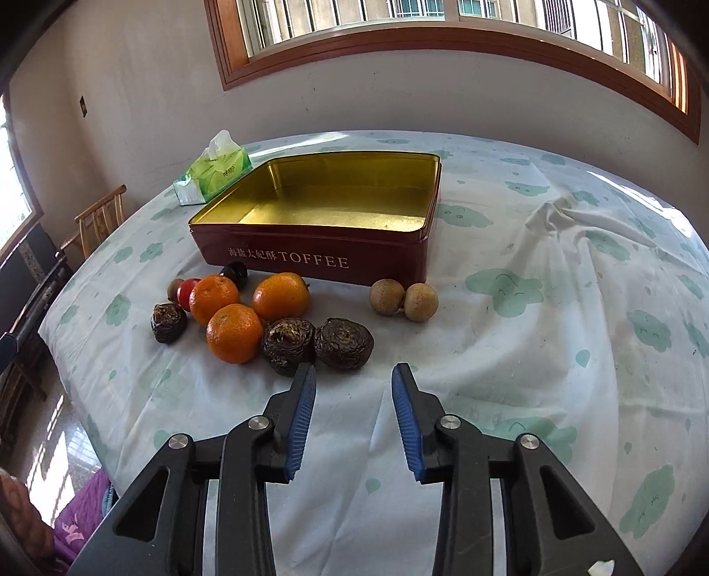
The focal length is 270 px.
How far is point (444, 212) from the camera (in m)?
0.274
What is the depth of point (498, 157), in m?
0.392
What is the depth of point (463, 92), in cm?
48.1
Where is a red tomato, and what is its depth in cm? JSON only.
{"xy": [185, 289], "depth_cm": 20.5}
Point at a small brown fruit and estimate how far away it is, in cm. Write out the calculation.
Location: (422, 298)
Endpoints: (419, 322), (423, 283)
Size in the image = √((423 − 419)² + (322 − 283)²) = 39 px
Real size ≈ 2.5 cm
Depth = focal length × real size ÷ size in the image = 270 × 2.5 ÷ 39 = 17.3 cm
